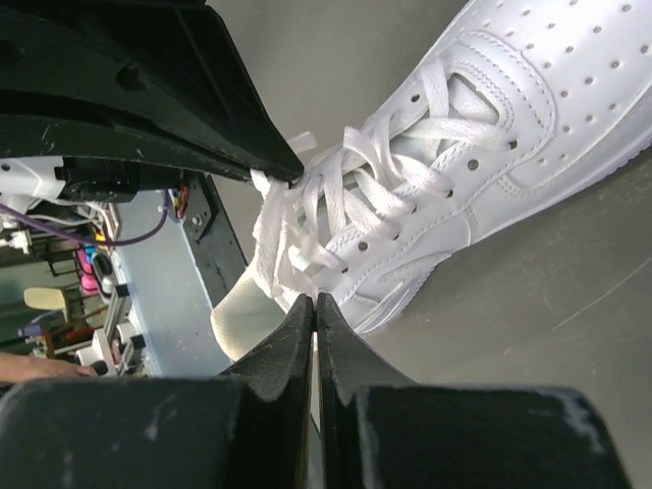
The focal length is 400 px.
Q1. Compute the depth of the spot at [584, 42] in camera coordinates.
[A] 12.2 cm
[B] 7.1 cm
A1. [A]

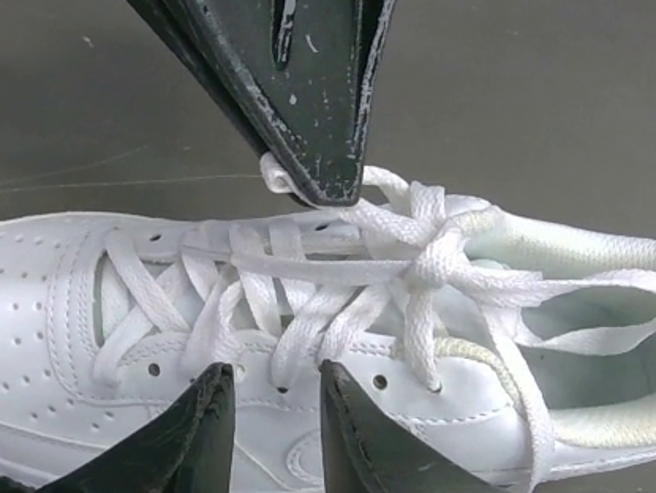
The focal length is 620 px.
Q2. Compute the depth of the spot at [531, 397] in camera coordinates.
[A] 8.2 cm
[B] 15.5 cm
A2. [B]

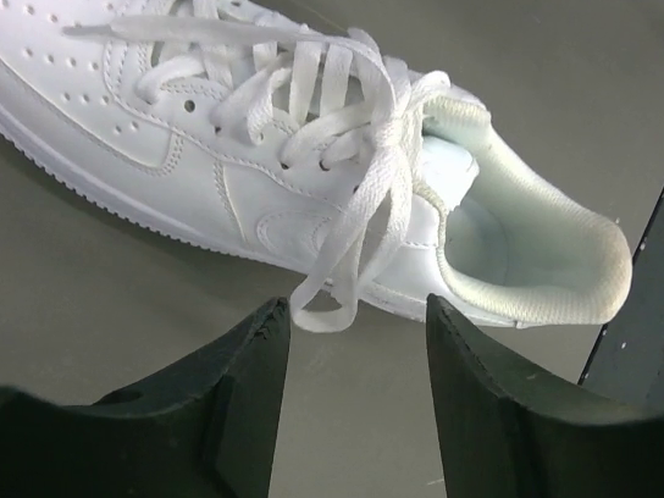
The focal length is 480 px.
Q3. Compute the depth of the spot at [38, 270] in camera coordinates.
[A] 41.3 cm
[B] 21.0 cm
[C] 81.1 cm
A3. [B]

